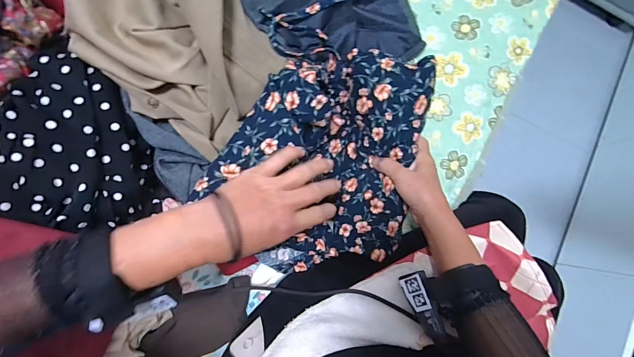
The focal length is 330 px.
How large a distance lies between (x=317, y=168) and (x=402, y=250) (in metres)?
0.224

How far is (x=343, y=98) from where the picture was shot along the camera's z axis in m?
0.465

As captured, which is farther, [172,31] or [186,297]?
[186,297]

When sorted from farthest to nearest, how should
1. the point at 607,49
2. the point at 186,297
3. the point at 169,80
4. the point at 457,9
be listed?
the point at 607,49 → the point at 457,9 → the point at 186,297 → the point at 169,80

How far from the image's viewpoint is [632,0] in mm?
998

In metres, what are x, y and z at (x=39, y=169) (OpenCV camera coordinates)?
(-0.287, -0.010, 0.345)

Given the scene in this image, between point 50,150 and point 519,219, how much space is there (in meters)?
0.579

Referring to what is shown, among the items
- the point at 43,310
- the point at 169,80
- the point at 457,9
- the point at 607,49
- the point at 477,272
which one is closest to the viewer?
the point at 43,310

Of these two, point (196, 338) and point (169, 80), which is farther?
point (196, 338)

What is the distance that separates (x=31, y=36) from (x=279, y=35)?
27.8 cm

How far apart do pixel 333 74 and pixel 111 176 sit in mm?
304

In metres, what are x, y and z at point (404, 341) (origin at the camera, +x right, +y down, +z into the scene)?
(0.097, 0.179, 0.366)

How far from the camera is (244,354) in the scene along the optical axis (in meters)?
0.379

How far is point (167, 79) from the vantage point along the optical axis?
1.233 ft

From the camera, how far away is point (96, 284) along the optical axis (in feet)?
0.718

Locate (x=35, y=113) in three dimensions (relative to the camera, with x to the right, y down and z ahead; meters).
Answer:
(-0.287, -0.067, 0.340)

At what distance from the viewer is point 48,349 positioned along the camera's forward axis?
1.077 feet

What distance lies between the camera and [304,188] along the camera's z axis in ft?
1.030

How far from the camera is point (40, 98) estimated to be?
34.9cm

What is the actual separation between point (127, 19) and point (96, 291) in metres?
0.324

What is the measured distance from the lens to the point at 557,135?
1.149 m

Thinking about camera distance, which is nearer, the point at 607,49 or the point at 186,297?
the point at 186,297

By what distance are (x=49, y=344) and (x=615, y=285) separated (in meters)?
1.083
